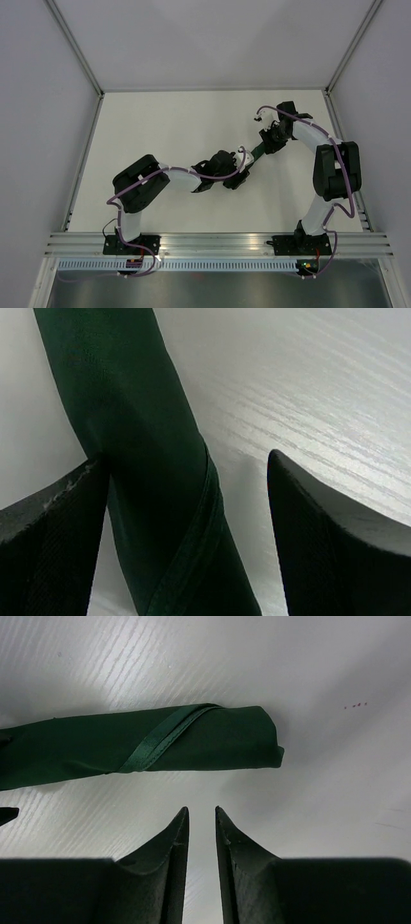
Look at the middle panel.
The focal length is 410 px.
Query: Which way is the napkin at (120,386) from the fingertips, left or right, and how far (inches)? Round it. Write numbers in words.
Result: left one inch
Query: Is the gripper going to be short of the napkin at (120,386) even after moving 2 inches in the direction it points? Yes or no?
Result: no
